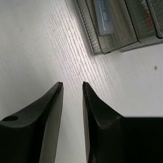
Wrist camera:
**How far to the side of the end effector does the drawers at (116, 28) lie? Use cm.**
It's 6.7 cm to the right.

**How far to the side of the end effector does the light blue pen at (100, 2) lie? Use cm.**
It's 3.8 cm to the right.

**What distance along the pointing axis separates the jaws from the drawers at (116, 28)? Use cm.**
The drawers at (116, 28) is 16.1 cm ahead.

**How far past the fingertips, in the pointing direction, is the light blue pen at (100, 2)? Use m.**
0.174 m more.

